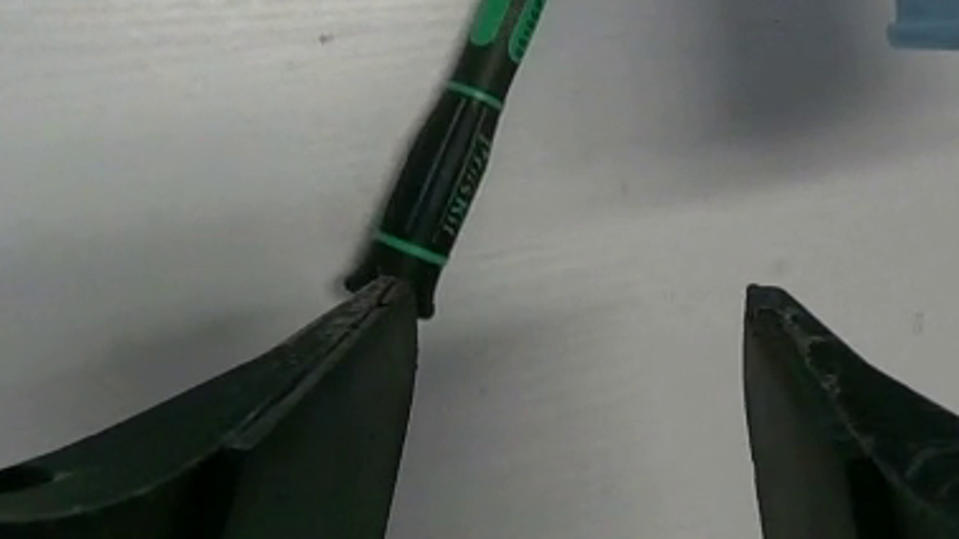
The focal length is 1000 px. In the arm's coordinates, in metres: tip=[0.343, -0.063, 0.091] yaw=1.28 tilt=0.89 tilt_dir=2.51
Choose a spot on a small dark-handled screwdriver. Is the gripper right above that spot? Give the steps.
Small dark-handled screwdriver: pixel (446, 163)
Spot straight below the gripper: (457, 248)
Error right in the picture ≈ -0.003 m
Error up in the picture ≈ 0.019 m
Picture right, in the arm's axes = (cos(yaw), sin(yaw)) = (cos(1.28), sin(1.28)) = (0.287, 0.958)
Picture up, in the arm's axes = (-sin(yaw), cos(yaw)) = (-0.958, 0.287)
Move = error right × picture right + error up × picture up = -0.003 × (0.287, 0.958) + 0.019 × (-0.958, 0.287) = (-0.019, 0.003) m
Goal = tip + move = (0.343, -0.063) + (-0.019, 0.003) = (0.324, -0.060) m
Distance to move = √((-0.019)² + 0.003²) = 0.019 m
Lined up (within 0.02 m)? 0.019 < 0.02, so yes
